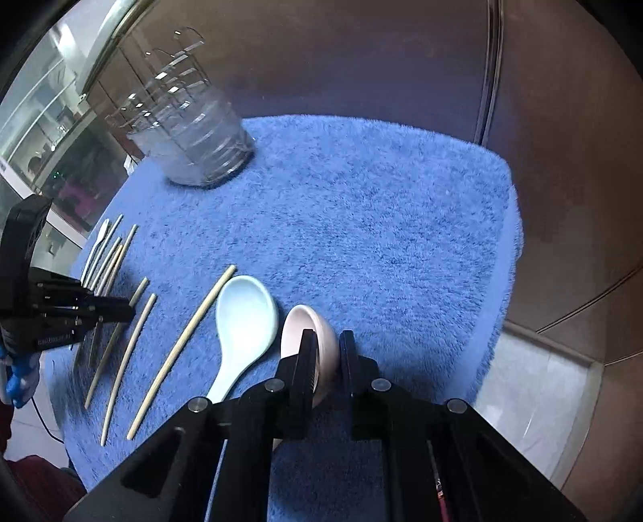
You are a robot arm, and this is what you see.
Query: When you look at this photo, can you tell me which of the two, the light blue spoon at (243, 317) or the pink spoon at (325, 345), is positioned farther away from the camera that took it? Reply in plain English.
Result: Probably the light blue spoon.
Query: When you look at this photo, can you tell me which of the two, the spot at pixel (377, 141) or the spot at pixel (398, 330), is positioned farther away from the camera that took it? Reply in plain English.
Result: Probably the spot at pixel (377, 141).
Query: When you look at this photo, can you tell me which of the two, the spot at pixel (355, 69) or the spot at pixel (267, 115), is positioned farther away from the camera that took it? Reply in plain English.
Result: Probably the spot at pixel (267, 115).
